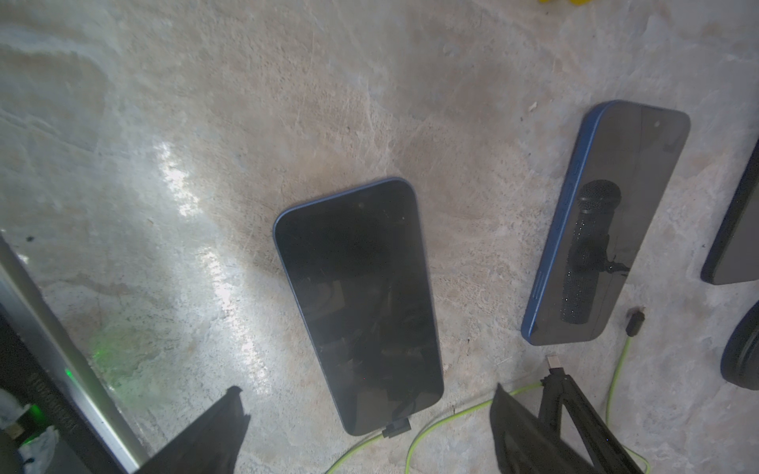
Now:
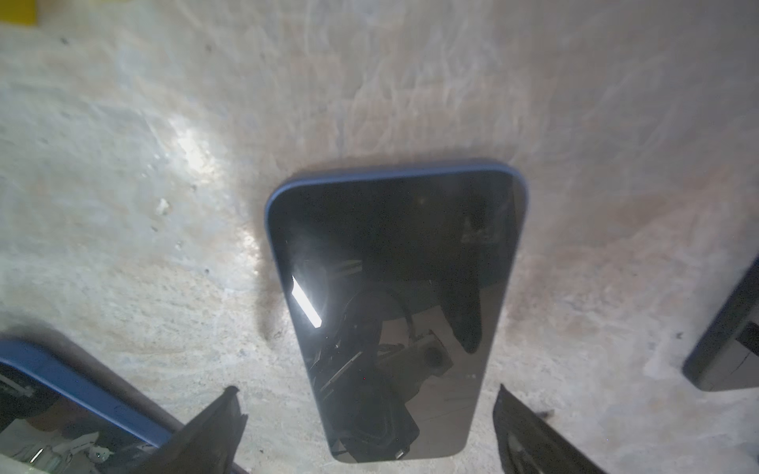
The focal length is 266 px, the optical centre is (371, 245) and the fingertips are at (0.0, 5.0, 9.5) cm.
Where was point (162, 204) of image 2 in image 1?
[533, 105]
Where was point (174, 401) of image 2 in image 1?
[443, 271]
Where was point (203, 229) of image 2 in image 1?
[543, 125]
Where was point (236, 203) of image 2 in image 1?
[565, 113]
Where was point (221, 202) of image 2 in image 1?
[559, 111]
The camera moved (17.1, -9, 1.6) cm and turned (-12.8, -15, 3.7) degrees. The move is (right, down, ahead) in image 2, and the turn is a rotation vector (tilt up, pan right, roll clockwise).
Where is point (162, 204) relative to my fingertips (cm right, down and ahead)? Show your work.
In image 1: (533, 105)
Lens distortion: small
Without the rotation = (533, 105) rotated by (12.8, 15, -3.7) degrees = (684, -57)
Disparity in x = 684 − 162 = 522 px
Pixels from centre = 684 − 371 = 313 px
Depth = (focal length × move right − pixels from centre × move ahead) ÷ disparity = (266 × 17.1 − 313 × 1.6) ÷ 522 = (4548.6 − 500.8) ÷ 522 = 4047.8 ÷ 522 = 7.8 cm
Right of the camera = (x − centre x) × depth ÷ focal length = (162 − 371) × 7.8 ÷ 266 = -6.1 cm
Down from the camera = (y − centre y) × depth ÷ focal length = (204 − 245) × 7.8 ÷ 266 = -1.2 cm
From the fingertips = (right, down, depth) − fingertips = (-6.1, -1.2, 7.8) − (0.0, 5.0, 9.5) = (-6.1, -6.2, -1.7) cm
Would the fingertips close on that exact spot? no
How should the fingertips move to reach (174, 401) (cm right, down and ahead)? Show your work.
In image 1: (443, 271)
Lens distortion: small
Without the rotation = (443, 271) rotated by (12.8, 15, -3.7) degrees = (526, 203)
Disparity in x = 526 − 174 = 352 px
Pixels from centre = 526 − 371 = 155 px
Depth = (focal length × move right − pixels from centre × move ahead) ÷ disparity = (266 × 17.1 − 155 × 1.6) ÷ 352 = (4548.6 − 248) ÷ 352 = 4300.6 ÷ 352 = 12.2 cm
Right of the camera ≈ -9.1 cm
Down from the camera ≈ 6.7 cm
From the fingertips = (right, down, depth) − fingertips = (-9.1, 6.7, 12.2) − (0.0, 5.0, 9.5) = (-9.1, 1.7, 2.7) cm
Would the fingertips close on that exact spot? no
